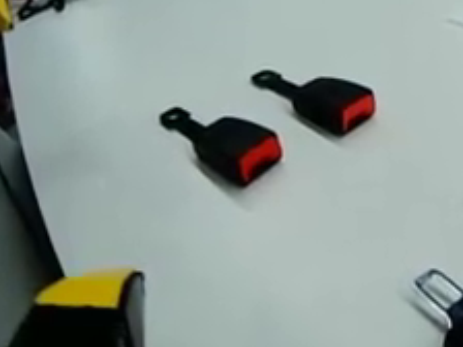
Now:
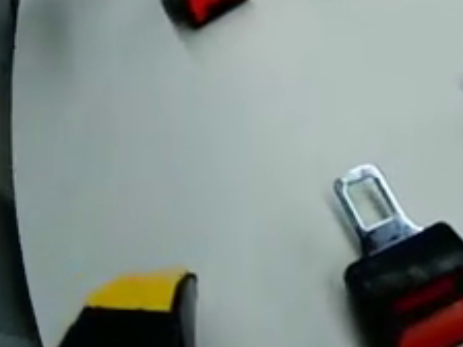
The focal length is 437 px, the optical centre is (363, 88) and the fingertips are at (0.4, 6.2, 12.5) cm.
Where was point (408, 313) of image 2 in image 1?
out of view
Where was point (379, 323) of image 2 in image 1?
out of view
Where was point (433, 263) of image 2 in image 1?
out of view
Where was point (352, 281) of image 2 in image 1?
[450, 341]
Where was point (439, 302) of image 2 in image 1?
out of view
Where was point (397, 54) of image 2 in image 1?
[416, 192]
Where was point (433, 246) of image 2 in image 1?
out of view
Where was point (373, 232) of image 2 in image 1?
[453, 306]
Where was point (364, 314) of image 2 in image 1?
out of view
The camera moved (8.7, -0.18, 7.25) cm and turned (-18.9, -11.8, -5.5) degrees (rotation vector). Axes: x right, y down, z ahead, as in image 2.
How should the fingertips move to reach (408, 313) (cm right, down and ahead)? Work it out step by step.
Same point in image 1: out of view, so can't triangulate
Estimated depth: about 13.5 cm
Right of the camera: about 1.5 cm
Down from the camera: about 7.7 cm
Offset = (right, down, depth) - fingertips = (1.5, 7.7, 13.5) - (0.4, 6.2, 12.5) = (1.1, 1.5, 1.0) cm
Would closing now pinch that exact spot? maybe
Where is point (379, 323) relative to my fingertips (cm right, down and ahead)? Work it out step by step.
Same point in image 1: out of view, so can't triangulate
Estimated depth: about 13.7 cm
Right of the camera: about 0.5 cm
Down from the camera: about 8.2 cm
Offset = (right, down, depth) - fingertips = (0.5, 8.2, 13.7) - (0.4, 6.2, 12.5) = (0.1, 2.0, 1.2) cm
Would closing now pinch that exact spot? no
